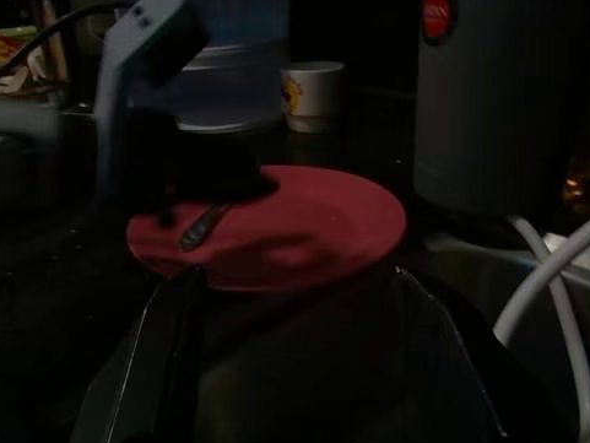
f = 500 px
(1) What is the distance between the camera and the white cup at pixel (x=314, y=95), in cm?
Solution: About 62.3 centimetres from the camera.
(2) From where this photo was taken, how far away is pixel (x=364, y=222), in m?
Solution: Somewhere near 0.402 metres.
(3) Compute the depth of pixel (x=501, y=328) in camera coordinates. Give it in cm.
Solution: 30.7 centimetres or so.
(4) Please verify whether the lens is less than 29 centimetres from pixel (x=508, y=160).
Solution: no
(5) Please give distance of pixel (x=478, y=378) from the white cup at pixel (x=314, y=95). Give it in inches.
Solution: Best guess: 22.7 inches.
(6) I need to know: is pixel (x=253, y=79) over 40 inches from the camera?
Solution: no
